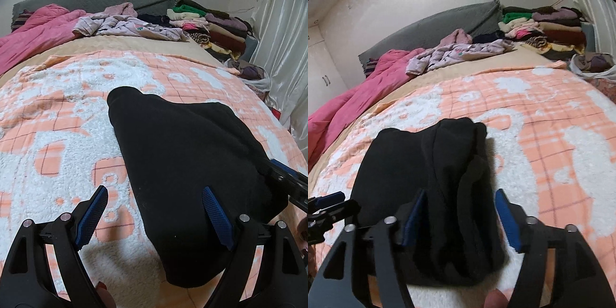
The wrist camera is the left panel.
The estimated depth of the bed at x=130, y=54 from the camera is 40.9 cm.
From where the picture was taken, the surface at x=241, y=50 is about 117.2 cm away.
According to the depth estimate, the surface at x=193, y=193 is 12.5 cm from the camera.
